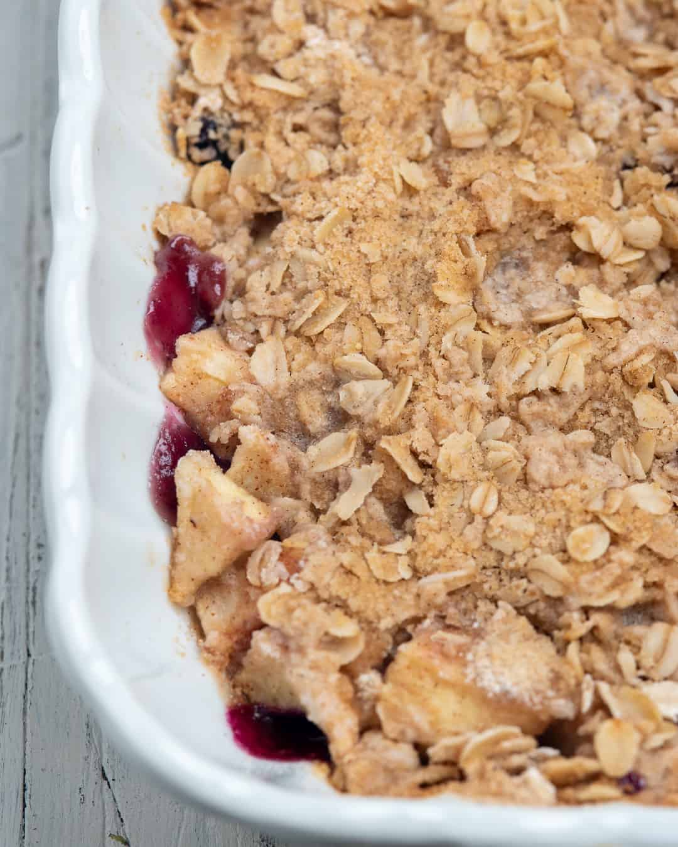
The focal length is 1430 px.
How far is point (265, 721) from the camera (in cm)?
26.9
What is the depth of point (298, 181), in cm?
31.6
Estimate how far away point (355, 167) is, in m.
0.316
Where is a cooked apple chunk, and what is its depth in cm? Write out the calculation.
Pixel: (476, 682)
Opposite edges: (379, 699), (569, 667)
Apparent size = √((569 − 379)² + (699 − 667)²) = 193 px
True size ≈ 3.5 cm
Depth = focal length × true size ÷ apparent size = 1430 × 3.5 ÷ 193 = 25.9 cm
